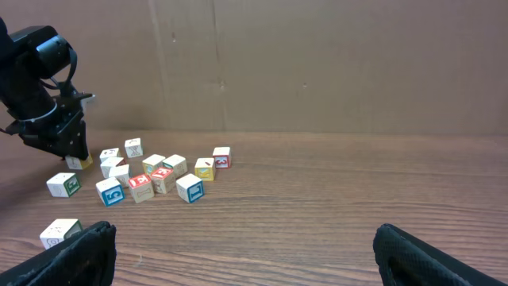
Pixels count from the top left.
### Determine if the end effector, advanced 40 centimeters along its pointing direction, would still be short of the lettered cube @ (109, 190). Write 1 for yes and 0 for no.
0

### The lettered cube @ (109, 190), left or right of the fingertips, and how much in cm?
Should be 22.4 centimeters to the left.

### What is the remaining forward travel for the fingers to reach the animal cube @ (64, 226) in cm?
I'd say 17.7 centimeters.

